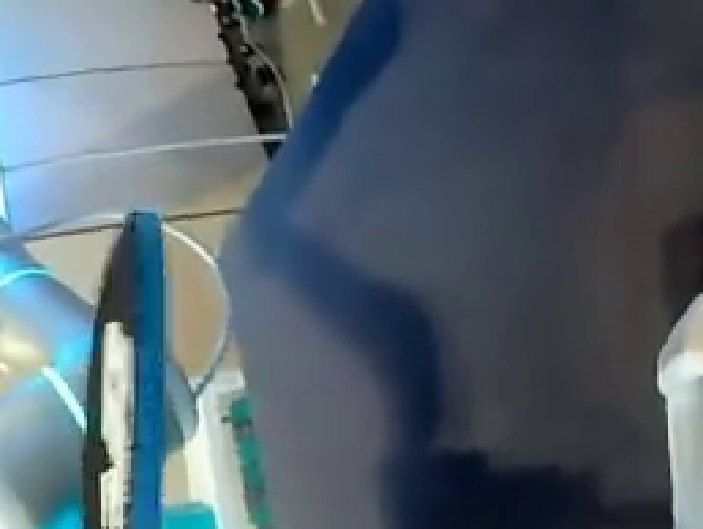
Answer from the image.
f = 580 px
i need the depth for the spot at pixel 246,424
Answer in cm. No need to be exact. Digits only. Answer: 174
If I'm looking through this camera, how far away is the spot at pixel 213,175 (cm)? No need to be exact. Digits only. Answer: 238
What distance separates the spot at pixel 350,404 from the camera (cm)? No need to be exact. Digits only. Answer: 65
Distance between the spot at pixel 246,424 and the spot at pixel 80,9 please
Answer in cm. No need to be exact. Digits only. Answer: 205
Camera-wise, the spot at pixel 44,224 or the spot at pixel 91,12, which is closer? Answer: spot at pixel 44,224
Work out how far the spot at pixel 77,181 is from the camera's viewpoint. Answer in cm. No need to be exact. Digits only. Answer: 207
